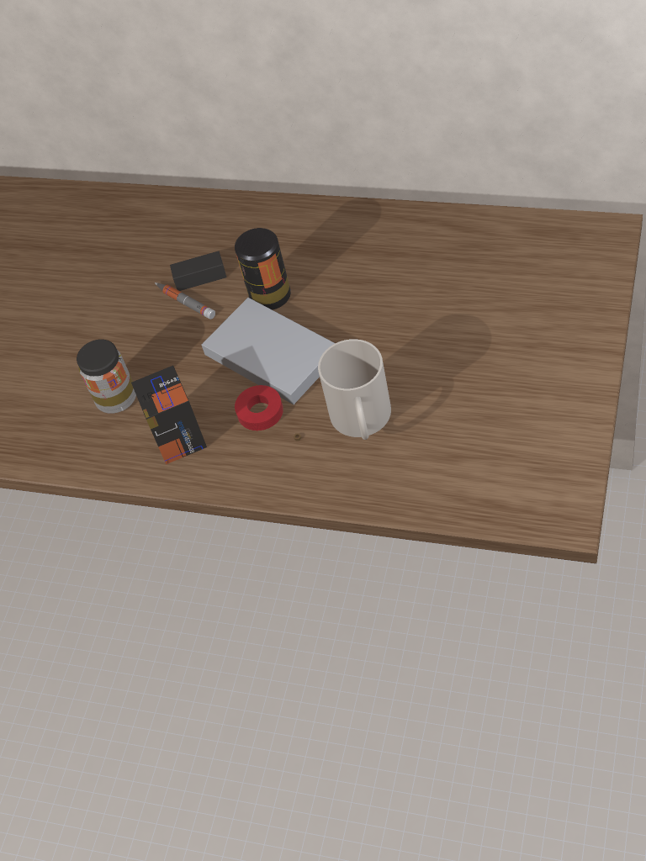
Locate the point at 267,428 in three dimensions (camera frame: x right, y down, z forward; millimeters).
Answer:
(-80, -3, 1899)

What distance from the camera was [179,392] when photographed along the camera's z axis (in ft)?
5.96

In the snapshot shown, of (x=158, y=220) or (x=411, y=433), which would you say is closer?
(x=411, y=433)

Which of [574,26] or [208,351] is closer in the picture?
[574,26]

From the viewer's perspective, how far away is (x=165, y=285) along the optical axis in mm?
2077

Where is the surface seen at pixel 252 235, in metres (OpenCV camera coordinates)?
(-0.105, -0.293, 1.960)

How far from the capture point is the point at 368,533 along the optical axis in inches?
70.85

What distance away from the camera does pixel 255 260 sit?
76.14 inches

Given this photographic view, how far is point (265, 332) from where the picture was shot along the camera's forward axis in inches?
77.63

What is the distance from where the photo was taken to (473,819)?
2344 mm

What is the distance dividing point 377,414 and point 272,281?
290 millimetres

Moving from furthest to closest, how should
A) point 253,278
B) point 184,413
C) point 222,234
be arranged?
point 222,234, point 253,278, point 184,413

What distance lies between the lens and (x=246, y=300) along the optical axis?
2.02m

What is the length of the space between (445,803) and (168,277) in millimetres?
1066

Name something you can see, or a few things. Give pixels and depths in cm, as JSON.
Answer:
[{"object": "jar", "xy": [106, 376], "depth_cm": 188.7}, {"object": "box", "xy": [198, 271], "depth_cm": 205.9}]

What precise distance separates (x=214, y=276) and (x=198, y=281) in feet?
0.09

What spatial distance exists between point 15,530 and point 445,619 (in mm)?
968

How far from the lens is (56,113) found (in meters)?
2.24
